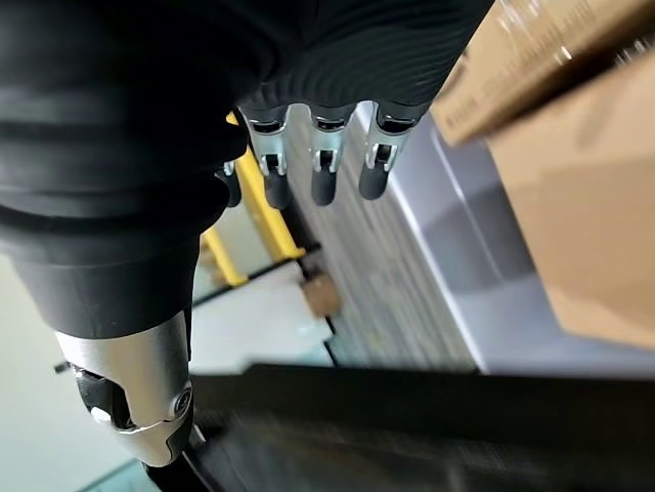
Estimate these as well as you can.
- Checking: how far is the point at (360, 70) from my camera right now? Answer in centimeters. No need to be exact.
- The point at (360, 70) sits about 8 centimeters away.
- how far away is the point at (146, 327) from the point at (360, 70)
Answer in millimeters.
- Roughly 82 millimeters in a straight line.
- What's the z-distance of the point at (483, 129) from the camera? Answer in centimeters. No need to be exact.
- Close to 34 centimeters.
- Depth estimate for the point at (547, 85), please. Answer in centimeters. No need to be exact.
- Around 28 centimeters.
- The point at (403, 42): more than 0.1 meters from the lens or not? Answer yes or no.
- No
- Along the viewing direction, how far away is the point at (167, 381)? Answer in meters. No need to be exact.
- Roughly 0.09 meters from the viewpoint.
